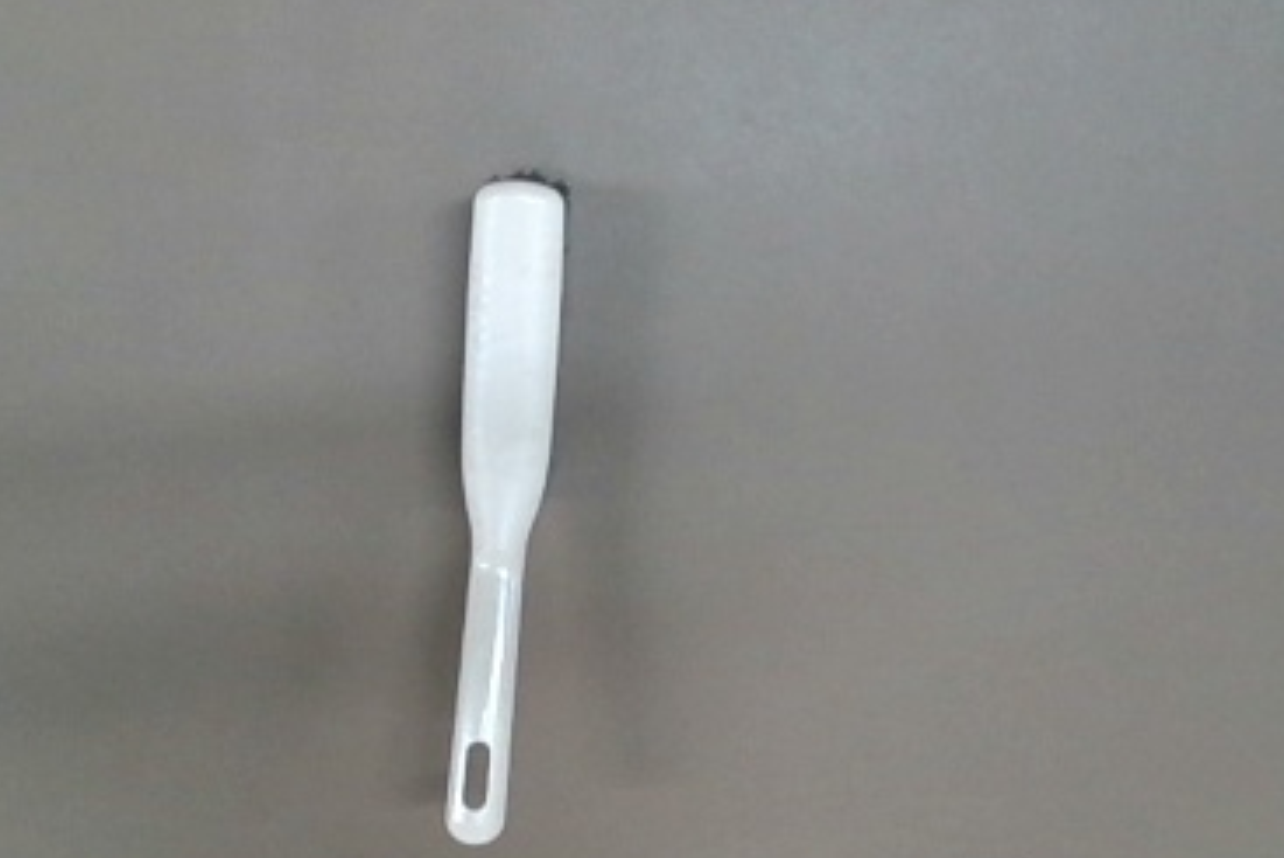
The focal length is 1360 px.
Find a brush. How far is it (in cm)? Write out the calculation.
Pixel: (505, 436)
Edge pixels: (481, 846), (521, 178)
Apparent span = sqrt((521 - 481)^2 + (846 - 178)^2) = 669 px
True span: about 28.3 cm
Depth = focal length * true span / apparent span = 1360 * 28.3 / 669 = 57.5 cm
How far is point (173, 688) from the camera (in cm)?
63.3
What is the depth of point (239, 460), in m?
0.62
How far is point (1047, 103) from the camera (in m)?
0.60
